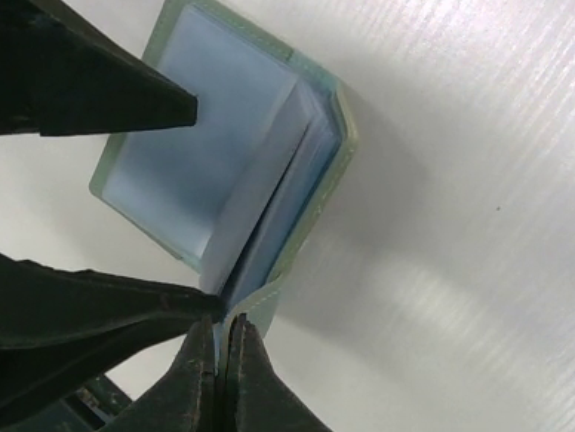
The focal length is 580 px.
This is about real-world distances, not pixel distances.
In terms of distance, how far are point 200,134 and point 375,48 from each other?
7.9cm

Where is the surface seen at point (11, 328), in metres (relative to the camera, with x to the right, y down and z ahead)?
(-0.055, 0.022, 0.110)

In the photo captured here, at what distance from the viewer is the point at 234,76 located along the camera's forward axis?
23.7 cm

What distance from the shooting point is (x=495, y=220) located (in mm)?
207

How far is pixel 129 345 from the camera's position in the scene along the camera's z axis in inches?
6.87

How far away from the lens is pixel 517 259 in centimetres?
20.8

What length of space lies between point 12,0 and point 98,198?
12.6cm

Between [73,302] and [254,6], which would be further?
[254,6]

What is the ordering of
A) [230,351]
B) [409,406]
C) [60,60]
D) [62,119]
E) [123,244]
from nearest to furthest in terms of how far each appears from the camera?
[230,351] < [60,60] < [62,119] < [409,406] < [123,244]

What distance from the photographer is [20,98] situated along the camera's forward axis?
19.5cm

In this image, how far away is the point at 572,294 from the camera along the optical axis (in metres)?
0.204

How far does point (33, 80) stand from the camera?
0.625 ft

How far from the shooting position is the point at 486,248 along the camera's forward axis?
0.209 metres

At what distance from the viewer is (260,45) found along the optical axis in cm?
23.3

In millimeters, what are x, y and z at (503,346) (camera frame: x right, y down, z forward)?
(79, 48, 215)

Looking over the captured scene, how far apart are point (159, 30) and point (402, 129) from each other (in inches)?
4.42

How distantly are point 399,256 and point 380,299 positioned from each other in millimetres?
19

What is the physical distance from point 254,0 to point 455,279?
13.2 centimetres

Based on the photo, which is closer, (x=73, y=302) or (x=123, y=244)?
(x=73, y=302)

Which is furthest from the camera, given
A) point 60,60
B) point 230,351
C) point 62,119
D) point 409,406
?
point 409,406

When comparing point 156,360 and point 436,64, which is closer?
point 436,64

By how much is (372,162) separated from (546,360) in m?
0.095

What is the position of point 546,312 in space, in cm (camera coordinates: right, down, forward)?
(9.1, 3.4, 20.8)
